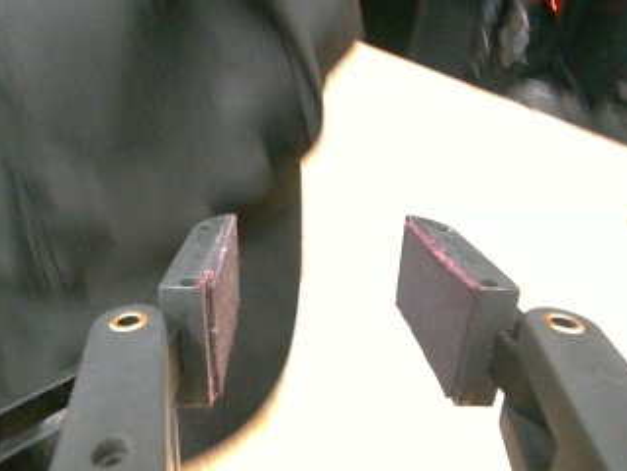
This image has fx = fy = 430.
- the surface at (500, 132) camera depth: 42 cm
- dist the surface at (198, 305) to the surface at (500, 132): 42 cm
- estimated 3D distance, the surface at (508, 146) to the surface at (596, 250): 13 cm
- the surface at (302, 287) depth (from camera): 30 cm
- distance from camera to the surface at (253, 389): 25 cm
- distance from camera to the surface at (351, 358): 26 cm
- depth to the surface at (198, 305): 7 cm
